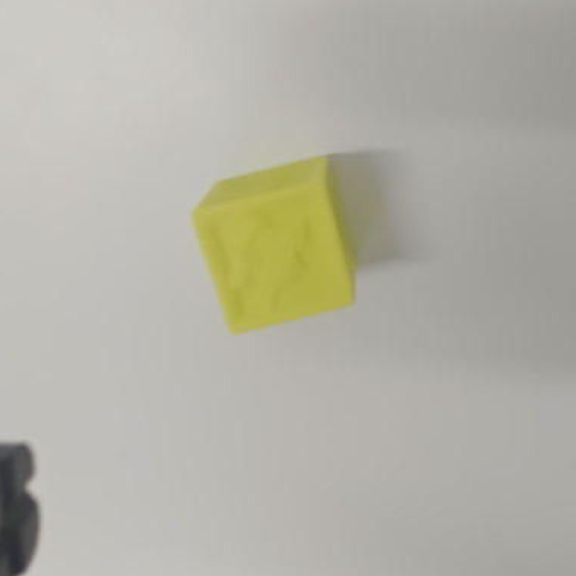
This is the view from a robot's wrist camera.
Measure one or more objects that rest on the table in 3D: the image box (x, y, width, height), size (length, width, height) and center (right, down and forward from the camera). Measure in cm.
yellow cube: [193, 157, 163, 176], [5.6, 5.5, 5.8], [-0.1, -2.3, 33.0] cm

